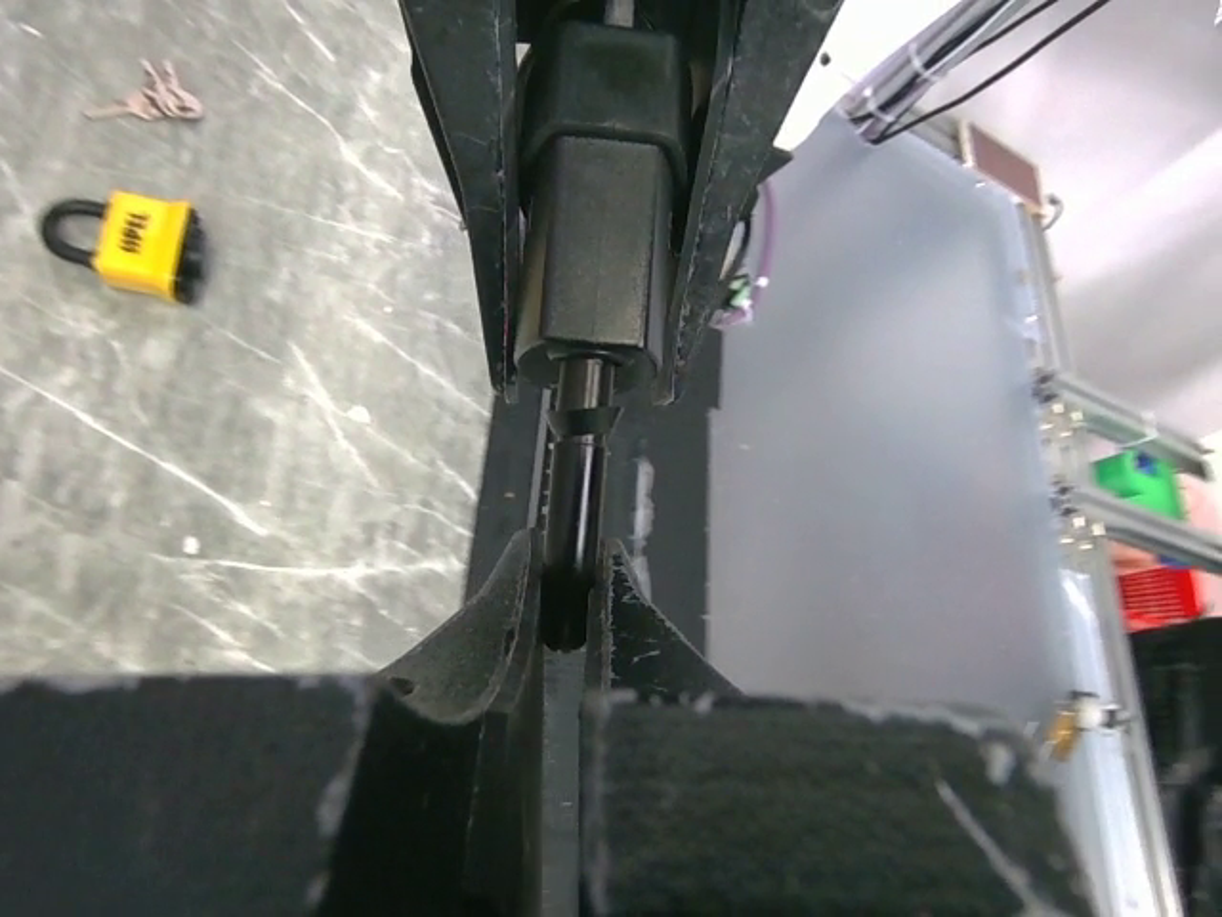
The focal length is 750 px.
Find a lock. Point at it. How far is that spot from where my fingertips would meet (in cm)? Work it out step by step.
Where the fingertips would meet: pixel (578, 552), depth ~ 14.9 cm
Lock: pixel (149, 249), depth ~ 35.6 cm
Forward = object depth - fingertip depth = 35.6 - 14.9 = 20.7 cm
Right of the fingertips ~ -21.5 cm
Down from the fingertips ~ -12.1 cm
Total distance = sqrt(forward**2 + right**2 + down**2) = sqrt(20.7**2 + (-21.5)**2 + (-12.1)**2) = 32.2 cm
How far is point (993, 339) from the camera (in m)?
0.733
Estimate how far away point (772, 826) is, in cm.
3.1
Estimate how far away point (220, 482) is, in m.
0.364
